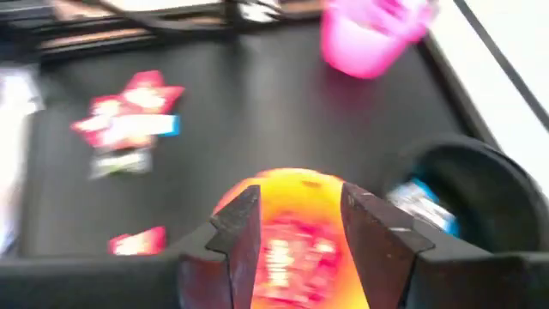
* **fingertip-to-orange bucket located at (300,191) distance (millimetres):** 234
